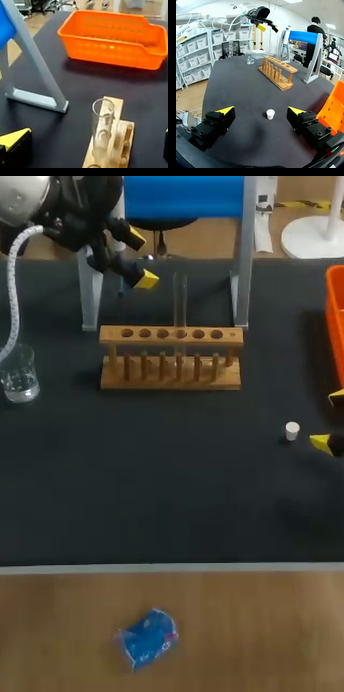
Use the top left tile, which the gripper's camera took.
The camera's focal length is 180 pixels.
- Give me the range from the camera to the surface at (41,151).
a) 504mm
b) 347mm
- b)
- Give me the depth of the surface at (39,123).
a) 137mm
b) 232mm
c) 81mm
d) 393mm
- d)
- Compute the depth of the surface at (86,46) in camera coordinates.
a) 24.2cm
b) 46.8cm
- b)
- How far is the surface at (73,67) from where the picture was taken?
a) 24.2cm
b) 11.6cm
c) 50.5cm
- c)
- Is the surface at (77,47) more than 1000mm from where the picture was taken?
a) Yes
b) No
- b)
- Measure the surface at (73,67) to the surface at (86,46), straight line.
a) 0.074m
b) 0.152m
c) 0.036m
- a)
